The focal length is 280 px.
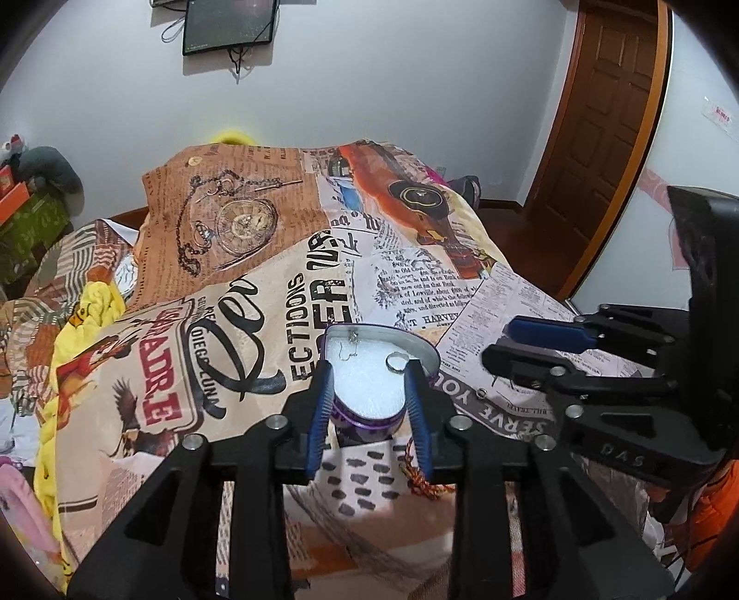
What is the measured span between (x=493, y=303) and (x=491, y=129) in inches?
67.71

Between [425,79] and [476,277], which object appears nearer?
[476,277]

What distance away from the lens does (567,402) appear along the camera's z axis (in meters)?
0.089

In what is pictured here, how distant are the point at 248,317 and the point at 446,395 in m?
0.259

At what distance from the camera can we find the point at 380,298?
1.052ft

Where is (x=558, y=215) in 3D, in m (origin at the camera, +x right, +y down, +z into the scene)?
(1.360, -0.593, 1.658)

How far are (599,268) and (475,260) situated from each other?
1026mm

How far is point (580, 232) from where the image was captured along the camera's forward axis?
1504mm

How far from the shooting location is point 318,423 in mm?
86

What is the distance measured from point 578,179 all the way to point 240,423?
2.149 metres

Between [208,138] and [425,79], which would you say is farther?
[425,79]

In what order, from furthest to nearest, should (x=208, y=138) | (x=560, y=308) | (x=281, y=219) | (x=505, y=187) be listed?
(x=505, y=187), (x=208, y=138), (x=281, y=219), (x=560, y=308)

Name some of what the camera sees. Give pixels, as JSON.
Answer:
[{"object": "red-yellow cord", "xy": [418, 476]}]

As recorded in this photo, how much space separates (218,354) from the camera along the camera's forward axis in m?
0.247

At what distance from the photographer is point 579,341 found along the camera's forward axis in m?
0.127

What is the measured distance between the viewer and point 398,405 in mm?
189

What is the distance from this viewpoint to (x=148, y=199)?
1.513ft

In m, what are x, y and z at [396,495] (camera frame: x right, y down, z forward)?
(0.018, 0.133, 0.157)
